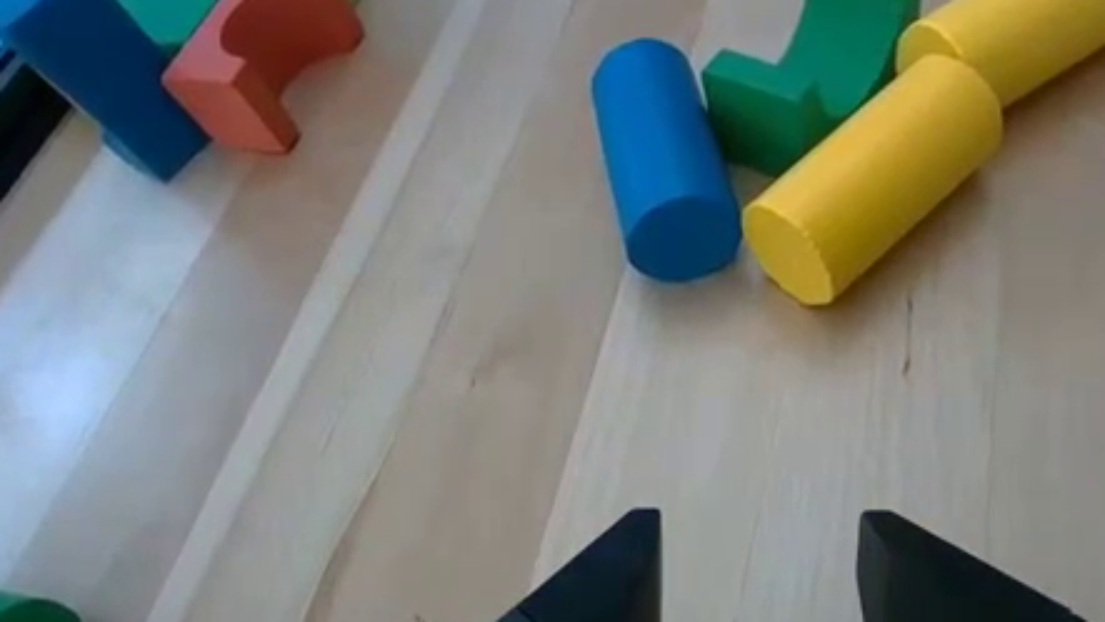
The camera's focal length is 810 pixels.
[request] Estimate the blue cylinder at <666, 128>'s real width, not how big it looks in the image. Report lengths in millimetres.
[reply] 28
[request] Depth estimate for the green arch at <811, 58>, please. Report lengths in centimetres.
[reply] 21.0
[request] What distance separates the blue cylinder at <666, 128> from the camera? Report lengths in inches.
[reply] 7.8
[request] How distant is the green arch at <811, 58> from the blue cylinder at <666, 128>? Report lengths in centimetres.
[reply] 4.6
